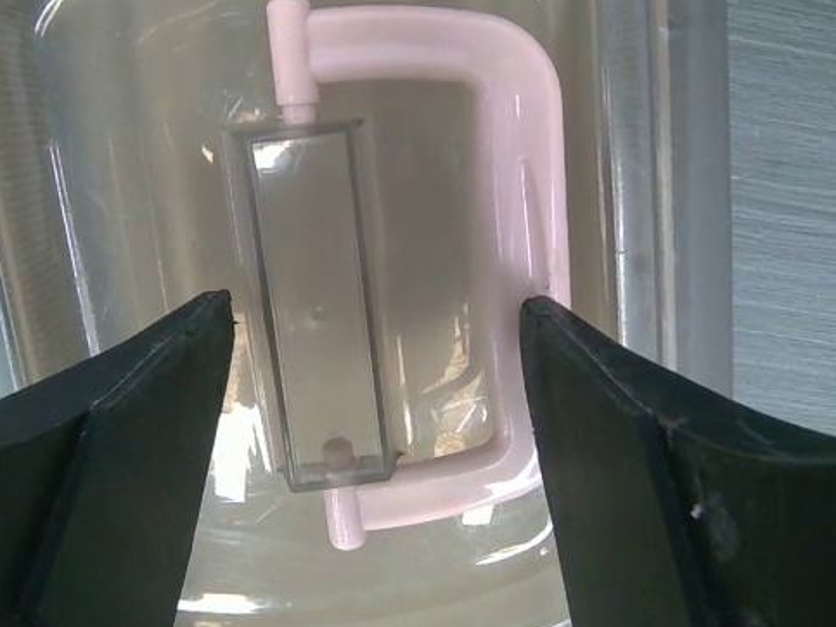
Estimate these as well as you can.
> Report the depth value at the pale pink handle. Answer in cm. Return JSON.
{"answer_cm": 13.5}
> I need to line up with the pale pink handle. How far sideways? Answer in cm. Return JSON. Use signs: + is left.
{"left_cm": -2.1}
